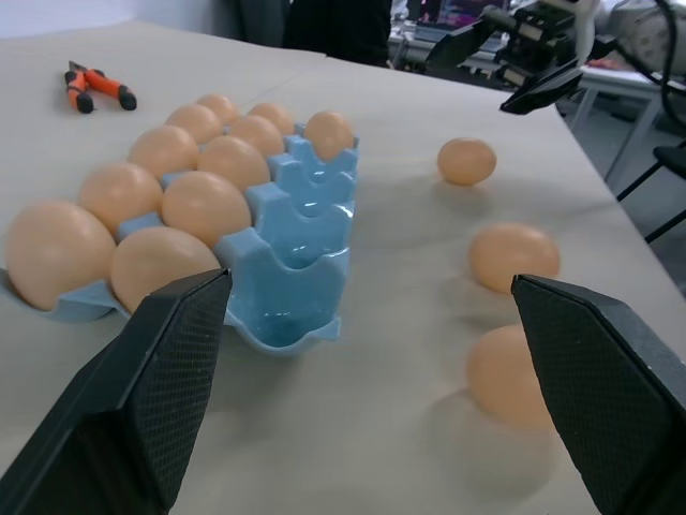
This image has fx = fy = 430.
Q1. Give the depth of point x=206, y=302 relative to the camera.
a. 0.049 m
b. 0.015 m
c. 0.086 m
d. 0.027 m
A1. c

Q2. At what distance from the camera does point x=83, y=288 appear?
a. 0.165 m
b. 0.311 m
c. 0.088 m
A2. a

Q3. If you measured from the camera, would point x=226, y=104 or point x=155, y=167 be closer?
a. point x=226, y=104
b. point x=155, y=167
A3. b

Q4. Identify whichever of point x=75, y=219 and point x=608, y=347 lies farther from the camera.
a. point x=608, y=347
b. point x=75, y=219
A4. b

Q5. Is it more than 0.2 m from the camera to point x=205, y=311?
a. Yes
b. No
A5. b

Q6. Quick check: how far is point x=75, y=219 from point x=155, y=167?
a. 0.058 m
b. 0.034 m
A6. a

